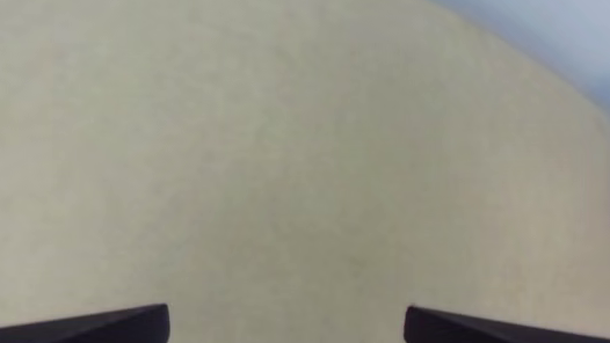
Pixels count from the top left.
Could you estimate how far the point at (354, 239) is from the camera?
29.3 cm
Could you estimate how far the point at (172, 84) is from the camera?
27.9 cm
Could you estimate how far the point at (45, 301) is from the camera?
19.9 cm
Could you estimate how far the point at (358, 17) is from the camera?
37.6 cm
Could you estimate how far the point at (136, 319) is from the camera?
8.5 cm
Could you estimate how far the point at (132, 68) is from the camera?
27.1 cm
